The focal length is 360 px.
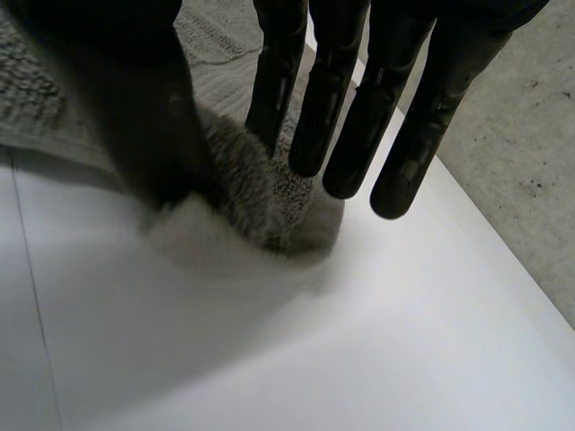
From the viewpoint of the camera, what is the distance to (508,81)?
19.23 inches

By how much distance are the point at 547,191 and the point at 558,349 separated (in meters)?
0.216

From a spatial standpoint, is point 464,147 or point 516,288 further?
point 464,147

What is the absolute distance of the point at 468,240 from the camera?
359 mm

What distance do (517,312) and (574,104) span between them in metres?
0.298

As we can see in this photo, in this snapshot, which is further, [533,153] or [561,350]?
[533,153]

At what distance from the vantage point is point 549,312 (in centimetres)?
40.4

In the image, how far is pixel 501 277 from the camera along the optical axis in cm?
36.0

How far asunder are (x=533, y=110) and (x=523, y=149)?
5.2 cm

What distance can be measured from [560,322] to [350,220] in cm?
36.9

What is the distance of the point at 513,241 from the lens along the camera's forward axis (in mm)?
484

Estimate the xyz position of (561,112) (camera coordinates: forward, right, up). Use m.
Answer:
(0.449, 0.355, 0.128)

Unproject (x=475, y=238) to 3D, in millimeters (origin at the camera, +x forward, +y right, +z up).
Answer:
(385, 210, -28)

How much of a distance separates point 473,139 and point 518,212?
0.121m

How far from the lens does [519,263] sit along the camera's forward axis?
459mm

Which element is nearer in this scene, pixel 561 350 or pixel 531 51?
pixel 561 350

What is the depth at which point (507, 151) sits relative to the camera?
490mm

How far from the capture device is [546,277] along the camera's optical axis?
0.459 meters

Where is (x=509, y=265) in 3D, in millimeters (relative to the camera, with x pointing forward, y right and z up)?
(420, 270, -63)

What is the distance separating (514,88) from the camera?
48.4cm

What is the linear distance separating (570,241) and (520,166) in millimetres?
113
